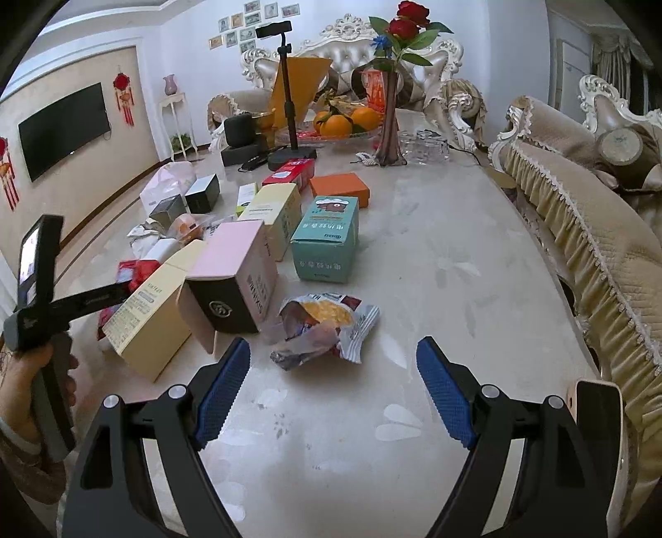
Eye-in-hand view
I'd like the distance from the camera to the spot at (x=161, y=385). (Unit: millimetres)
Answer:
159
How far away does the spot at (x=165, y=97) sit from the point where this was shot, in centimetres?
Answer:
215.0
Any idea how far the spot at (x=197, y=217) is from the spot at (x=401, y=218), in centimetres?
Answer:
26.6
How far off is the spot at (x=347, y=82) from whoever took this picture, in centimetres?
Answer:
140.1
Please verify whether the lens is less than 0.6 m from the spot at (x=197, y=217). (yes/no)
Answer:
yes
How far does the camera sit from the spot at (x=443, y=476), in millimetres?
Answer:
106
